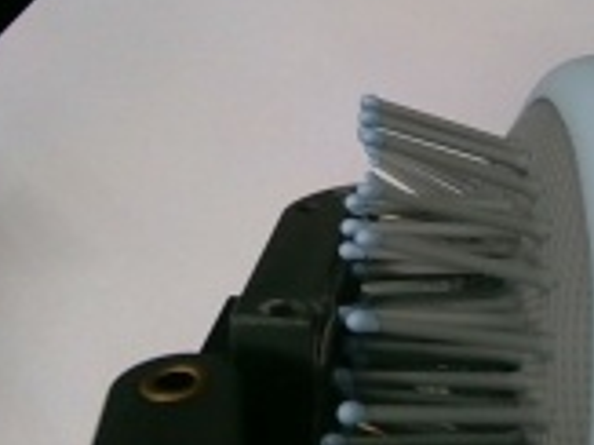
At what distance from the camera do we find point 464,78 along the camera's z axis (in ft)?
1.13

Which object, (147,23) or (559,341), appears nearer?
(559,341)

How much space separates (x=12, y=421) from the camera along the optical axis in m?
0.38

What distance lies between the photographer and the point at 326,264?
0.08 metres

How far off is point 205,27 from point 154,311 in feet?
0.53

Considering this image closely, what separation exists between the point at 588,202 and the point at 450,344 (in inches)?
0.79

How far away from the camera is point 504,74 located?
33.7 centimetres

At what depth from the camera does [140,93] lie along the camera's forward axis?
0.44 metres

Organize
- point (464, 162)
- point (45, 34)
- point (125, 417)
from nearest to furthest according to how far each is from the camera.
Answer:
point (125, 417) < point (464, 162) < point (45, 34)

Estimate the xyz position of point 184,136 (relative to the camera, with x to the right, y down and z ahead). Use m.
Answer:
(-0.055, -0.043, 0.409)

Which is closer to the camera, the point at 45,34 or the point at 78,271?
the point at 78,271

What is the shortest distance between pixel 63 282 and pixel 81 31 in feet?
0.54

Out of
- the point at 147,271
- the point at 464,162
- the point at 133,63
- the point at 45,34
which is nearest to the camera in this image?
the point at 464,162

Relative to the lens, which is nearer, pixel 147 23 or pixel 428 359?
pixel 428 359

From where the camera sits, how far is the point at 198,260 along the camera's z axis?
14.61 inches

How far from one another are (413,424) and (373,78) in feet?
1.00

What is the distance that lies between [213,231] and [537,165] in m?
0.29

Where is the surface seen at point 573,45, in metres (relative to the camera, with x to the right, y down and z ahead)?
(0.120, -0.077, 0.327)

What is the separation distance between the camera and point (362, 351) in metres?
0.08

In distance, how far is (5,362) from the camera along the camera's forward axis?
398mm

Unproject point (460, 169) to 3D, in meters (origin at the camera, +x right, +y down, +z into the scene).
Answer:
(0.019, -0.006, 0.090)

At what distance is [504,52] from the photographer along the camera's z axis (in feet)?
1.12

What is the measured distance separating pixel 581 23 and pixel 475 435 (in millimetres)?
295
